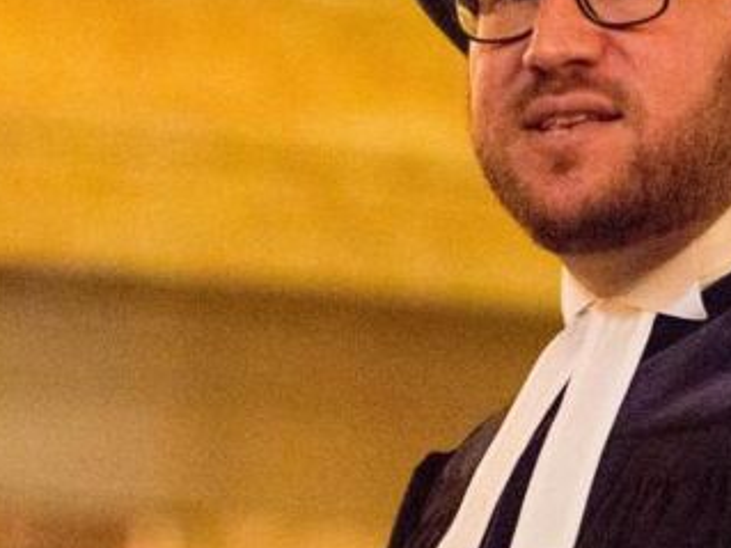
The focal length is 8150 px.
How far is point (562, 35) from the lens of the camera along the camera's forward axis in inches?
230

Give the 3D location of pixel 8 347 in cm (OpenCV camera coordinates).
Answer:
(-76, 16, 1742)

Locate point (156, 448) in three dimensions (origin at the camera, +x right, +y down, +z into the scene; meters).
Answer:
(-0.46, 0.39, 18.06)

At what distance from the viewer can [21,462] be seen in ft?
58.5

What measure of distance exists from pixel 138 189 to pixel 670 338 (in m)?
9.68

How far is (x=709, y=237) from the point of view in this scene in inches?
236

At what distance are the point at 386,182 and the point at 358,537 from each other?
8.48 ft

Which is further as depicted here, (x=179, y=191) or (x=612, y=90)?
(x=179, y=191)

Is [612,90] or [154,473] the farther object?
[154,473]

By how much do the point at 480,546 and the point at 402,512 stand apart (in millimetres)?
704

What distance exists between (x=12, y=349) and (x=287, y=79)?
6.01 feet

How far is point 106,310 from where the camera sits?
1696 centimetres

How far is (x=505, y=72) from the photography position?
5.89 metres

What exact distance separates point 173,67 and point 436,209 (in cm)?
75

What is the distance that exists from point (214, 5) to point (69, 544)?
3.86 meters

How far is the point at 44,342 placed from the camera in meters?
17.5

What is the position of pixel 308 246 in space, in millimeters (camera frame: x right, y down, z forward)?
(-112, -54, 15874)

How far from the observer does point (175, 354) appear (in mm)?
17517

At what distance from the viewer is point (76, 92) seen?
15.5 m

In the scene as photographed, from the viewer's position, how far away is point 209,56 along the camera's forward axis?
15.7 metres

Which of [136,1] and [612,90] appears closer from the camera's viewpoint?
[612,90]
